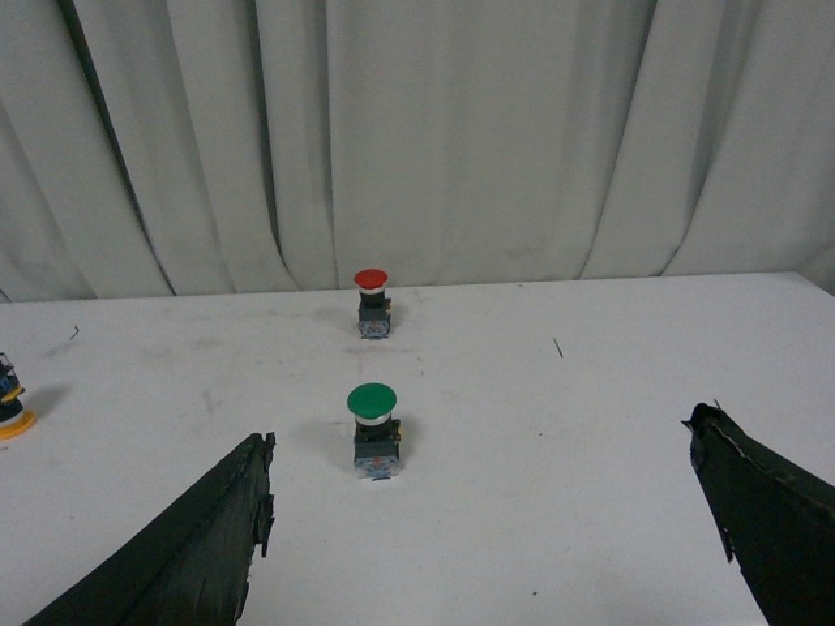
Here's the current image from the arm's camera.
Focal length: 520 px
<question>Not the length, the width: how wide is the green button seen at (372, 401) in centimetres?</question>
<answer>3.8 cm</answer>
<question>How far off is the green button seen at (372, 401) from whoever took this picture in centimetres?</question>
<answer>40.1 cm</answer>
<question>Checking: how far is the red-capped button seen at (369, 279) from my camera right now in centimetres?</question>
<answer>58.4 cm</answer>
